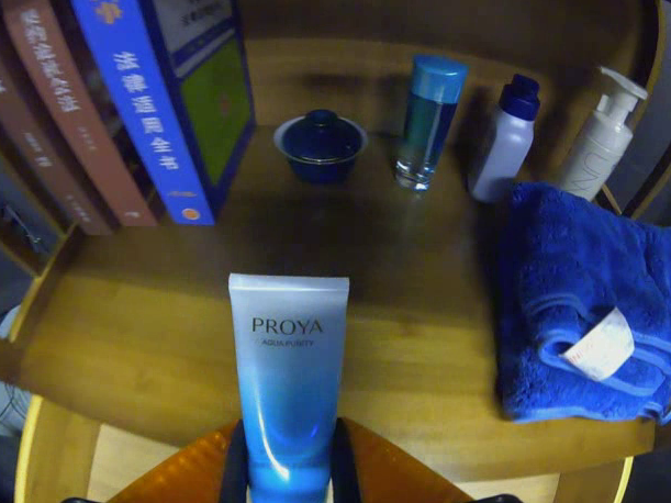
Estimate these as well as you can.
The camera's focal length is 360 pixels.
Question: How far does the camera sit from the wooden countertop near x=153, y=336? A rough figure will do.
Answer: 0.22 metres

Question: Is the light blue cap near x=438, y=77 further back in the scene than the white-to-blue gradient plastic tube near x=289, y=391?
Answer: yes

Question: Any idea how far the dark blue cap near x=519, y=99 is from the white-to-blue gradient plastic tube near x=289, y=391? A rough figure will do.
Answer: 0.24 metres

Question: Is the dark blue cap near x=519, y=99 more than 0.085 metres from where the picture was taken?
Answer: yes

